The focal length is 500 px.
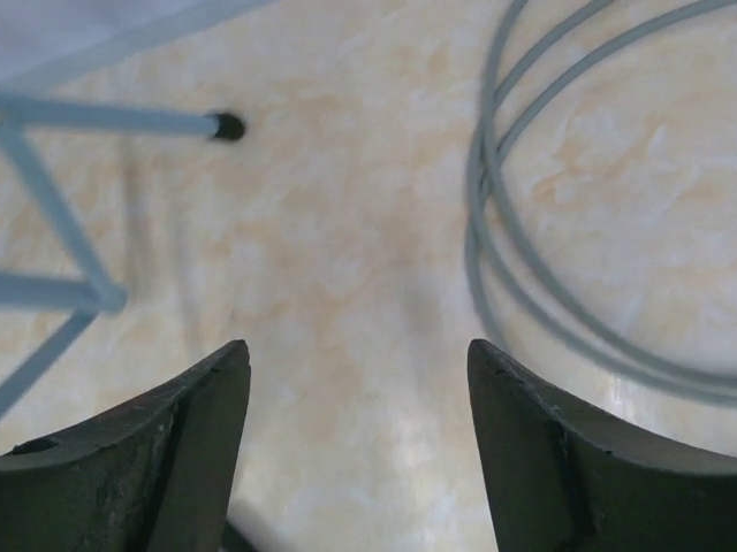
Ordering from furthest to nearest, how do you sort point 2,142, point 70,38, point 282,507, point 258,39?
point 70,38 > point 258,39 > point 282,507 > point 2,142

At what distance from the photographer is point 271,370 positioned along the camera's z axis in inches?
12.18

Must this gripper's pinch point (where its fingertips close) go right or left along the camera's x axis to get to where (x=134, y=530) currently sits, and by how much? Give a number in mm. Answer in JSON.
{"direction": "left", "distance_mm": 34}

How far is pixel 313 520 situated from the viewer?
0.293m

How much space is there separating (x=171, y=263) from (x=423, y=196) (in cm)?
17.3

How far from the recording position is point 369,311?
299 mm

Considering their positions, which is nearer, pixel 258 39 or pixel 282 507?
pixel 282 507

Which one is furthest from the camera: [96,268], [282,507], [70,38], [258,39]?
[70,38]

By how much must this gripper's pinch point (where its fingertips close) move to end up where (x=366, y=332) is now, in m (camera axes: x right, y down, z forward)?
(0.002, 0.013, 0.149)

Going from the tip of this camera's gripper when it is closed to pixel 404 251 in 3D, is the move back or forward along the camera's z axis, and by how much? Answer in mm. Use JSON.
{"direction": "forward", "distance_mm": 150}

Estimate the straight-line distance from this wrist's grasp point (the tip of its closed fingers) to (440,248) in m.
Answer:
0.156

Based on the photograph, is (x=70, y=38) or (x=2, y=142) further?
(x=70, y=38)

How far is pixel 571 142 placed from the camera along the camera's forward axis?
0.284m

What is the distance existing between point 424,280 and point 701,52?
0.654 ft

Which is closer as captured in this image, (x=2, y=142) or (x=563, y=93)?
(x=2, y=142)

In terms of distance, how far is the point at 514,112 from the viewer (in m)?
0.293

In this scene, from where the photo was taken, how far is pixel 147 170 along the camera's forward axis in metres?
0.346

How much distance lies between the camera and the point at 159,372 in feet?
1.073

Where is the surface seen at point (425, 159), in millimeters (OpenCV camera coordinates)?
(35, -71, 302)

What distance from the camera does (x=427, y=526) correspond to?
278 millimetres

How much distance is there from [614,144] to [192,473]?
273 mm

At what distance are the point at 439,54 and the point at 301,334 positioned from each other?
193mm

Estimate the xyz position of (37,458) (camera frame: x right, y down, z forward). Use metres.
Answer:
(-0.043, 0.023, 0.063)

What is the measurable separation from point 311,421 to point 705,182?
0.259m

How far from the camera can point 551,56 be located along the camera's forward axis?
0.292 meters

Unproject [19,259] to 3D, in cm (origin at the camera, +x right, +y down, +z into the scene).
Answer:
(-25.6, -1.2, 36.3)

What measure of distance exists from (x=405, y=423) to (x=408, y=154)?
0.161 meters
